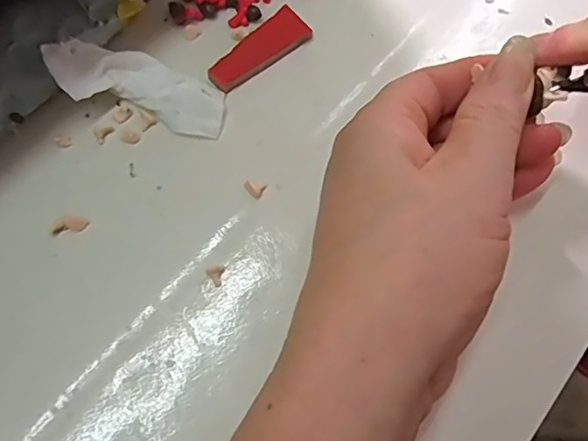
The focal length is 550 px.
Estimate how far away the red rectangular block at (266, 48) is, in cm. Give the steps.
Endpoints: (216, 87), (300, 17)
Real size ≈ 4.8 cm
Size in the image = √((300 − 216)² + (87 − 17)²) = 109 px
Distance from the camera = focal length × real size ÷ size in the image = 550 × 4.8 ÷ 109 = 24.2 cm
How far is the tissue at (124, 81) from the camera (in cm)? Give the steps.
Endpoints: (42, 55), (225, 114)
Real size ≈ 7.9 cm
Size in the image = √((225 − 42)² + (114 − 55)²) = 192 px
Distance from the camera = focal length × real size ÷ size in the image = 550 × 7.9 ÷ 192 = 22.6 cm
